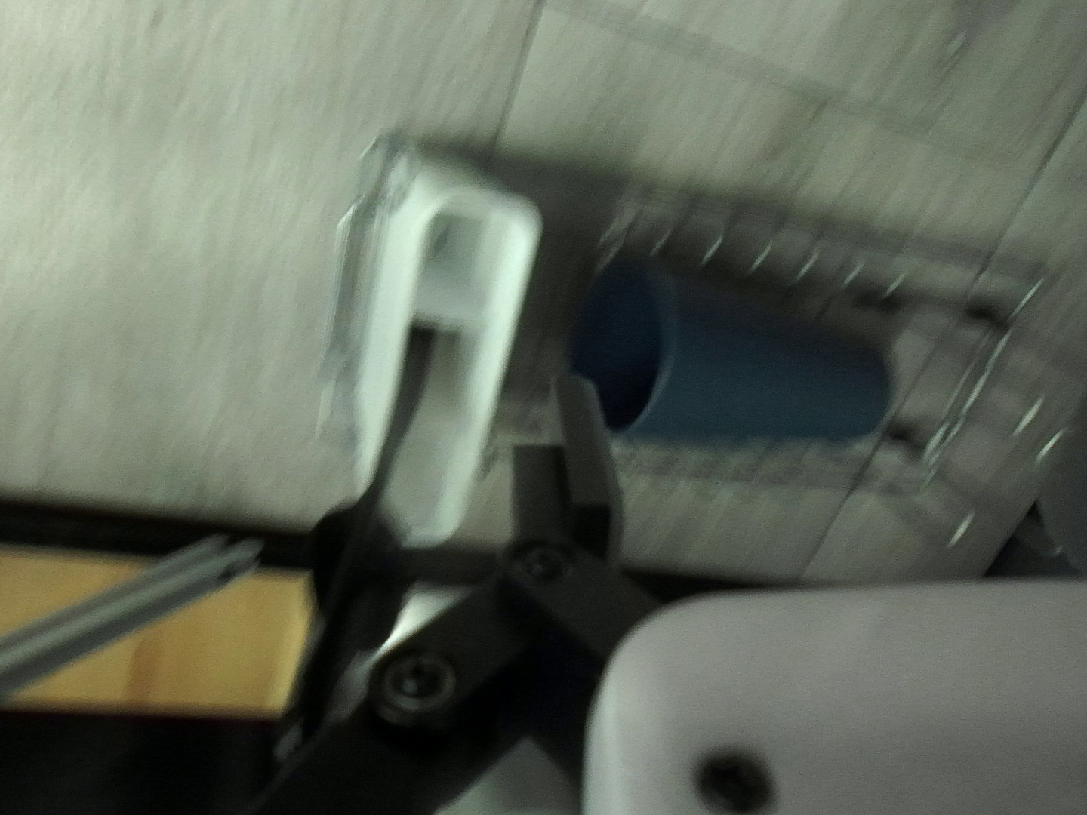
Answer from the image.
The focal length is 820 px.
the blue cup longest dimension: 0.159 m
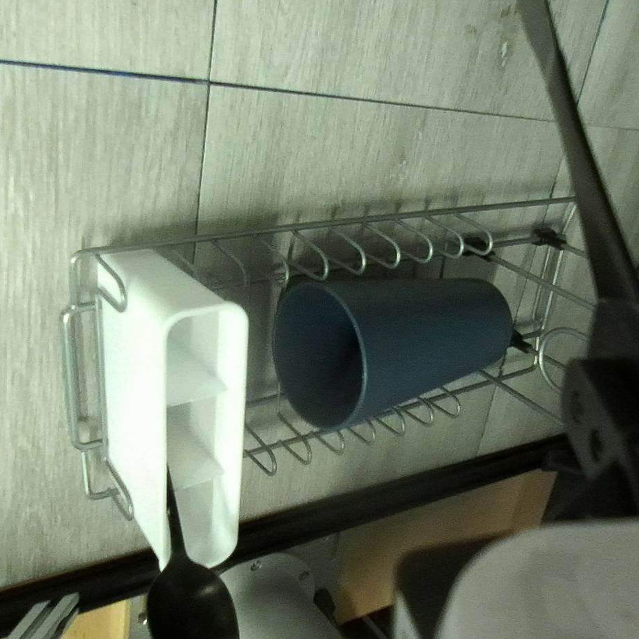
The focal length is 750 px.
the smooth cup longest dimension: 0.156 m
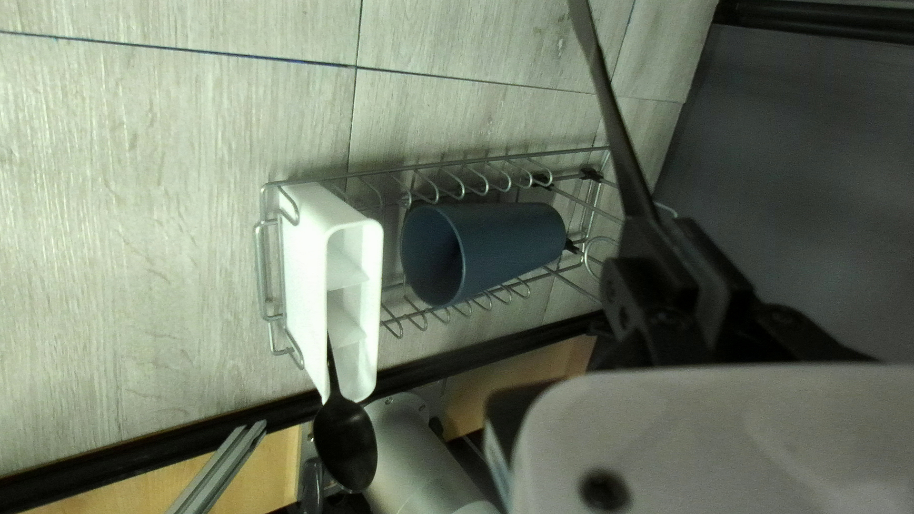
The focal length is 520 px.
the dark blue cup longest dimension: 0.156 m
